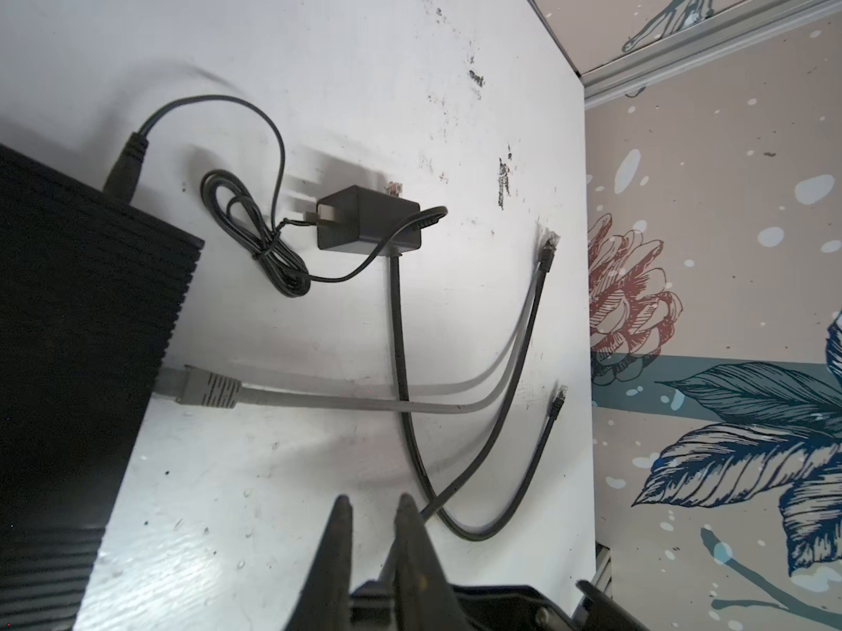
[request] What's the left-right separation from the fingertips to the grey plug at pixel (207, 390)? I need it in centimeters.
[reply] left by 6.1 centimeters
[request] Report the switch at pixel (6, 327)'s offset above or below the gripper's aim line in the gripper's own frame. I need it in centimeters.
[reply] up by 4.2 centimeters
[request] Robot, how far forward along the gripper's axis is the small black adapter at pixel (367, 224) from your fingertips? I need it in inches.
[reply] 4.3 inches
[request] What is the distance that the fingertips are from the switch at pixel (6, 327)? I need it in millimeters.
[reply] 105 millimeters
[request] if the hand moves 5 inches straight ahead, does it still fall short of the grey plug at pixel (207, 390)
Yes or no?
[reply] no
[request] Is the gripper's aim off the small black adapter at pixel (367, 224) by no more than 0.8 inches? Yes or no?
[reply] no
